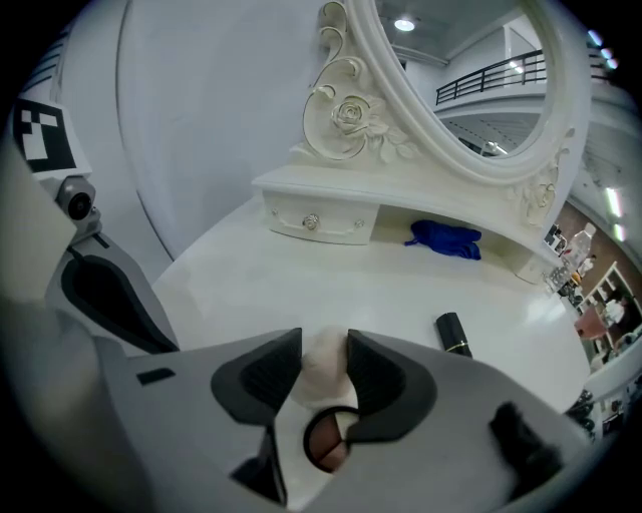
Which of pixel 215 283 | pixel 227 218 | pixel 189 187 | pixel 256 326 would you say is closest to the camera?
pixel 256 326

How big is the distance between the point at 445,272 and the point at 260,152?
422 millimetres

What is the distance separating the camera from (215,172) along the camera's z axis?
1.018 feet

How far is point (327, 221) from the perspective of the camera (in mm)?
213

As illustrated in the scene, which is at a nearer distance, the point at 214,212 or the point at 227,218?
the point at 227,218

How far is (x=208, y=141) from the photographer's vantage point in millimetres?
256

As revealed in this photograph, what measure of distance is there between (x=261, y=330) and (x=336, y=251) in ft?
0.478

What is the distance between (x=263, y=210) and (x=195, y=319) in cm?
25.6

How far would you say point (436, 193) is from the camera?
0.701 ft

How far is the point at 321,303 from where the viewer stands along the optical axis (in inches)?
6.33

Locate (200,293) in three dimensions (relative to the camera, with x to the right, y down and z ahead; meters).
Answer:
(-0.153, 0.045, 0.153)

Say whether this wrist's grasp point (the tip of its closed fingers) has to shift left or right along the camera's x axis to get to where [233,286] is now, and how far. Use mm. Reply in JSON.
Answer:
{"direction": "left", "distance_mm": 104}

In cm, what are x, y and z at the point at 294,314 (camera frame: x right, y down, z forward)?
(-3.1, 5.9, 14.8)

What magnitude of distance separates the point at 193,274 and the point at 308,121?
0.311 m

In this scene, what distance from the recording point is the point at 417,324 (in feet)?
0.471

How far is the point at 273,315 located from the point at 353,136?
29.8 cm

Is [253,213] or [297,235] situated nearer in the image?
[297,235]

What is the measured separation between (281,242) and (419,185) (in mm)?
262

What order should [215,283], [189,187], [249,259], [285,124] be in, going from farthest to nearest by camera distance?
[189,187] > [285,124] > [249,259] > [215,283]

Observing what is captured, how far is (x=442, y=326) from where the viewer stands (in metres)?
0.128

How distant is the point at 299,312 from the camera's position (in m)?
0.151

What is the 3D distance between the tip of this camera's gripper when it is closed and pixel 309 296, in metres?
0.061

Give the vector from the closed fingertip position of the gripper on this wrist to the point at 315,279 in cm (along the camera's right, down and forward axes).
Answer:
(-0.4, -2.5, 7.9)

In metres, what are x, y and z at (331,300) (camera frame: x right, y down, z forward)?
(0.008, 0.049, 0.164)

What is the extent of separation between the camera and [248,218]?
0.954 ft

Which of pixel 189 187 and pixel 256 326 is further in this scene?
pixel 189 187
